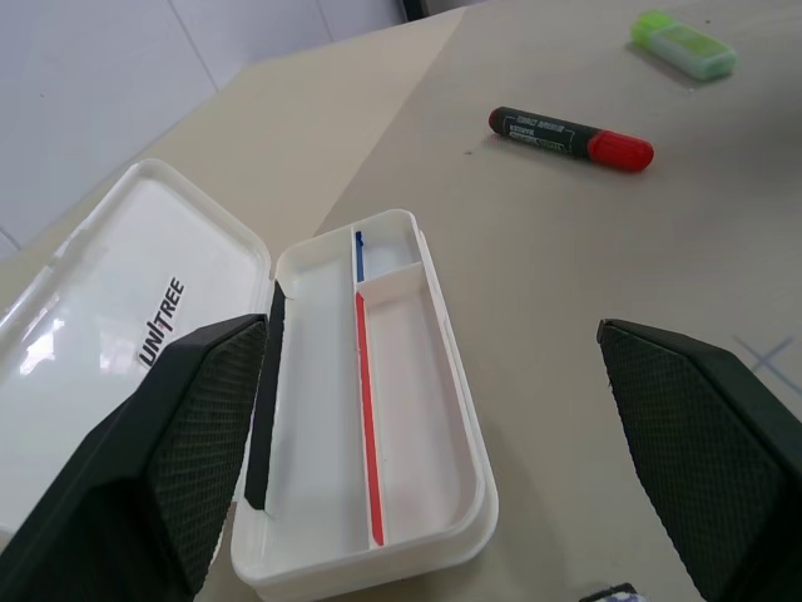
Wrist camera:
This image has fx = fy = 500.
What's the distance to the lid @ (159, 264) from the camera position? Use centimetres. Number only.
22.1
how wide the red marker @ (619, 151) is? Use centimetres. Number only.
1.8
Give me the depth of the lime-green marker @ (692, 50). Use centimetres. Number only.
33.3
